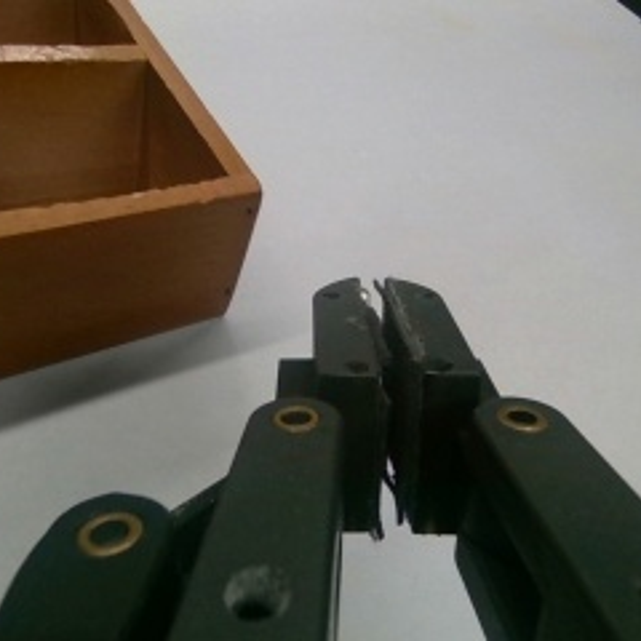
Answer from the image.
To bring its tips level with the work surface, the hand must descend 5.9 cm.
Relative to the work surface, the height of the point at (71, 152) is 2.2 cm.
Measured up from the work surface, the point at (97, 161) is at 1.8 cm.
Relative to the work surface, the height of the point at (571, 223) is 0.0 cm.
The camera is 14.1 cm above the work surface.
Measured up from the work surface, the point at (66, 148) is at 2.4 cm.
